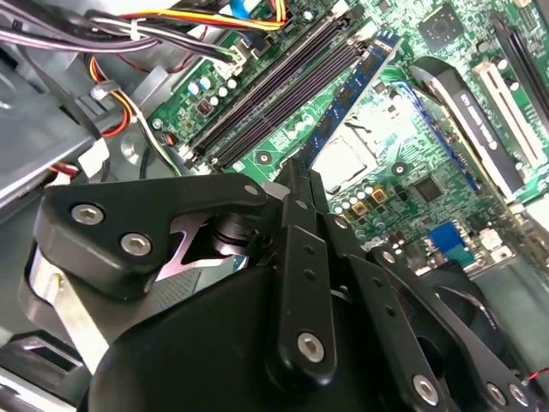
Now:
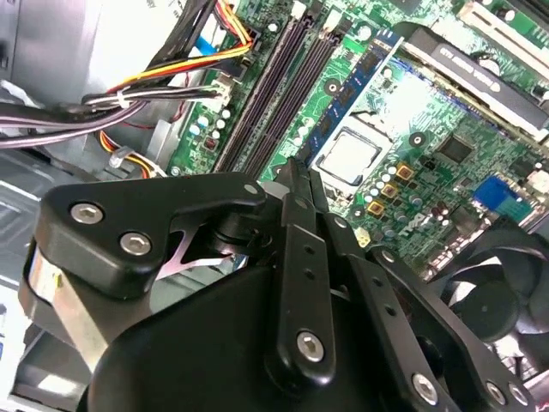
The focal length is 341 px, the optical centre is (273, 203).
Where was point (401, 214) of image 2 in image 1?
[361, 232]
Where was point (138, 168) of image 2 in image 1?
[119, 108]
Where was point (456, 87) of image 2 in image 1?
[462, 133]
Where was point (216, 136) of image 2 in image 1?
[214, 102]
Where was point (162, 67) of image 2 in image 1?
[189, 12]
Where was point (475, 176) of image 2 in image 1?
[436, 217]
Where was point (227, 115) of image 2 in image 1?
[233, 85]
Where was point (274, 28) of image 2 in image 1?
[309, 17]
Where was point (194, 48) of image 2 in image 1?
[228, 6]
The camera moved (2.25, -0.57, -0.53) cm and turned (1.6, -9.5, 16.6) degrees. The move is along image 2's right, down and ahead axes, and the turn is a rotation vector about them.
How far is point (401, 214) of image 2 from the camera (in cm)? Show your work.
Same point in image 1: (361, 232)
Lens distortion: small
Corrected for the turn = (361, 232) rotated by (-1.6, 9.5, -16.6) degrees = (431, 207)
Disparity in x = 431 - 401 = 30 px
Pixels from centre = 431 - 273 = 158 px
Depth = (focal length * move right - pixels from centre * move ahead) / disparity = (341 * 2.25 - 158 * (-0.53)) / 30 = (767.25 - (-83.74)) / 30 = 850.99 / 30 = 28.4 cm
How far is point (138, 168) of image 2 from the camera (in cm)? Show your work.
Same point in image 1: (119, 108)
Lens distortion: small
Corrected for the turn = (119, 108) rotated by (-1.6, 9.5, -16.6) degrees = (165, 160)
Disparity in x = 165 - 138 = 27 px
Pixels from centre = 165 - 273 = -108 px
Depth = (focal length * move right - pixels from centre * move ahead) / disparity = (341 * 2.25 - (-108) * (-0.53)) / 27 = (767.25 - 57.24) / 27 = 710.01 / 27 = 26.3 cm
